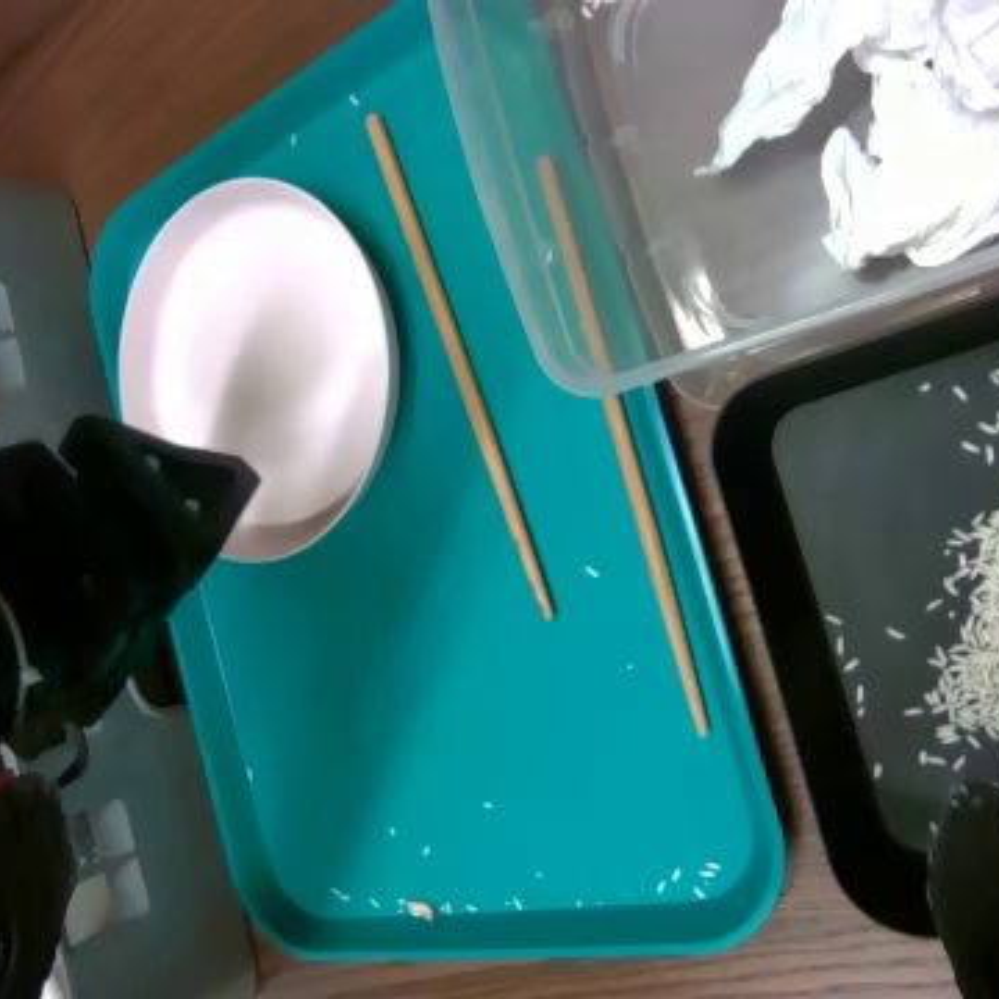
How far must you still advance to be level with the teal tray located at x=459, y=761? 25.6 cm.
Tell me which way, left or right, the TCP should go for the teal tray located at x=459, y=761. Left.
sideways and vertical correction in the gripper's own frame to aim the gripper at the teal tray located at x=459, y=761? 1.9 cm to the left, then 21.4 cm down.
